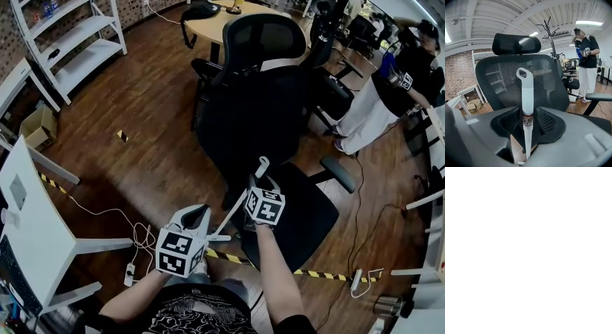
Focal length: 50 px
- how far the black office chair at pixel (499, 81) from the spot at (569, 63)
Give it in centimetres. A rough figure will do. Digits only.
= 342
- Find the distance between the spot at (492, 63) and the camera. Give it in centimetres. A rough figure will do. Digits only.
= 18
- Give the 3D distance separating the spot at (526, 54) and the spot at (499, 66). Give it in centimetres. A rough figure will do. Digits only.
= 18
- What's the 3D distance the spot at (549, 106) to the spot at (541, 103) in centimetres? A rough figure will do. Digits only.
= 6
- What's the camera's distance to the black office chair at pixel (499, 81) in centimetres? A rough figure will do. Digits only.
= 17
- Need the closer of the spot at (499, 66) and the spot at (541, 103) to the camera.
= spot at (499, 66)
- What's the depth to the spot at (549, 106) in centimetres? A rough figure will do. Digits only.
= 24
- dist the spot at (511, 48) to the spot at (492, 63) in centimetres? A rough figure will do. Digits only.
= 16
